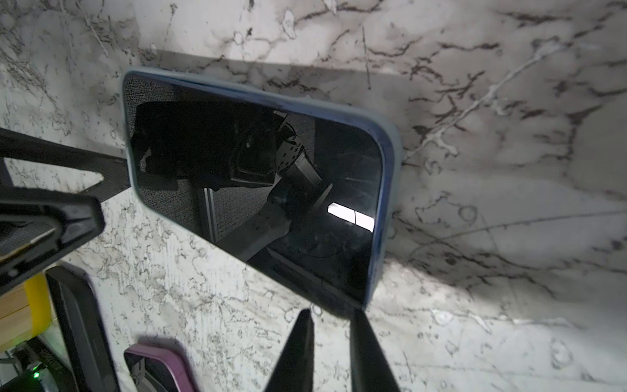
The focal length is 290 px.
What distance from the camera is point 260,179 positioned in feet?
0.35

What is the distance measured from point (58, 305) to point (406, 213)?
14.00 inches

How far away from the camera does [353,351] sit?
84mm

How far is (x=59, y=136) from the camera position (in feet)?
0.77

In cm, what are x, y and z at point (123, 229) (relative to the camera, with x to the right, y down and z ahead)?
(-13.5, 2.1, 22.2)

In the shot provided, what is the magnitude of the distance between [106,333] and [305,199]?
28.9cm

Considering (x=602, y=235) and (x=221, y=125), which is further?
(x=221, y=125)

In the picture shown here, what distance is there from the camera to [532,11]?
0.07 metres

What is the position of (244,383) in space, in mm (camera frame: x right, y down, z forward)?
(-41, 106, 195)

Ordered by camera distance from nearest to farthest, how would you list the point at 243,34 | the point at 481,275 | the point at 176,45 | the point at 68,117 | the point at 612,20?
the point at 612,20
the point at 481,275
the point at 243,34
the point at 176,45
the point at 68,117

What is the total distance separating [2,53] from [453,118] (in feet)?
1.15

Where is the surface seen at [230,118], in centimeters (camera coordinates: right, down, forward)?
(-3.1, -2.7, 10.9)

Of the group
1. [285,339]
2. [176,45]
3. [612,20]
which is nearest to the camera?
[612,20]

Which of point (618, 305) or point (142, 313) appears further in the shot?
point (142, 313)

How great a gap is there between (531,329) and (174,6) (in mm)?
190

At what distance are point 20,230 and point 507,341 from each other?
183 mm

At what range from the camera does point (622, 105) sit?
6.7cm

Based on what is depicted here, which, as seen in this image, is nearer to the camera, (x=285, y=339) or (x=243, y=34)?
(x=243, y=34)

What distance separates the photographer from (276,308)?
16.0 centimetres

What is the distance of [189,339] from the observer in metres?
0.22

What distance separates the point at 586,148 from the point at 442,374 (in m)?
0.09

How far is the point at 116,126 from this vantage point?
0.19m

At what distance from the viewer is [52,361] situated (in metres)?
0.39
